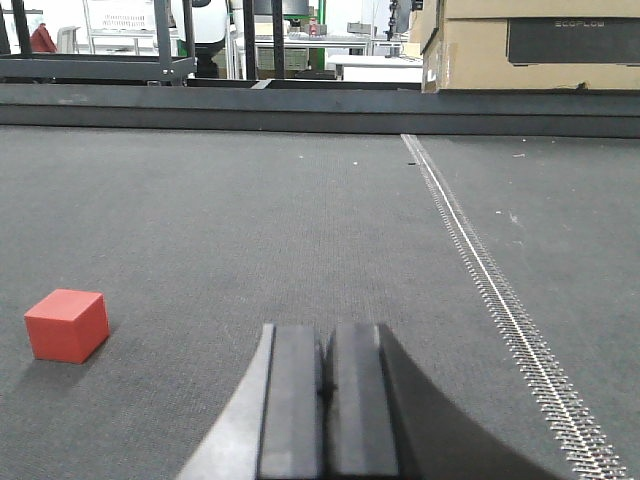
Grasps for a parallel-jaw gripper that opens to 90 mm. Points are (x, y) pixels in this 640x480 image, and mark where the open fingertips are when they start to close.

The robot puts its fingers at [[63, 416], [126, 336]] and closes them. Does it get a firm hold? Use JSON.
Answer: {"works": false, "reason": "misses"}

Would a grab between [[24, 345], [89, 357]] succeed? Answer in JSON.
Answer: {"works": true}

